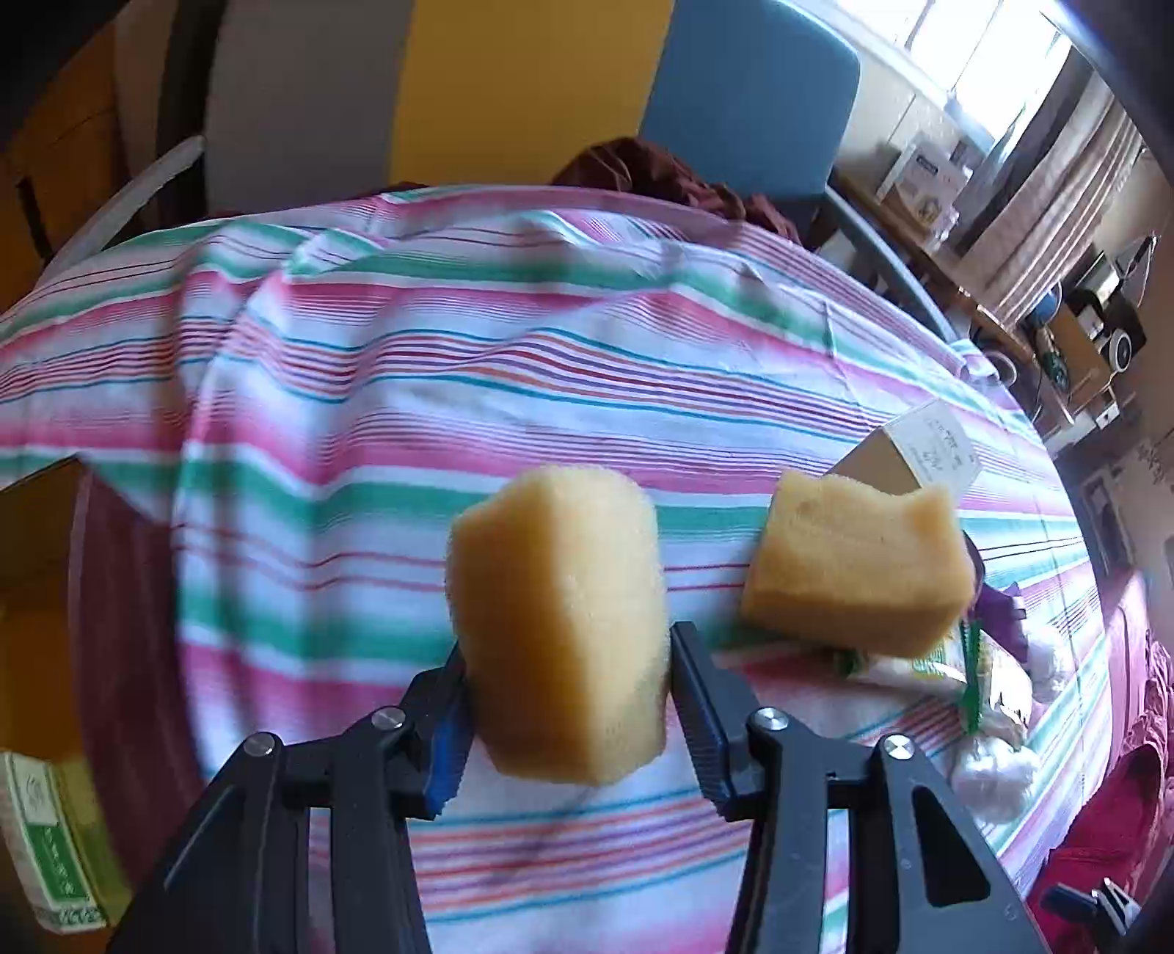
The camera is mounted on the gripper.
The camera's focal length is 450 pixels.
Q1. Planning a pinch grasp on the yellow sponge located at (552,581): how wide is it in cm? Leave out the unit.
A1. 4.5

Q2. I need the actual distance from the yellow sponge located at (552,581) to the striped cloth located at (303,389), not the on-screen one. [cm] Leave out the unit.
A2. 14.8

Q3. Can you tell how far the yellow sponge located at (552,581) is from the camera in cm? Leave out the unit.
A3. 7.9

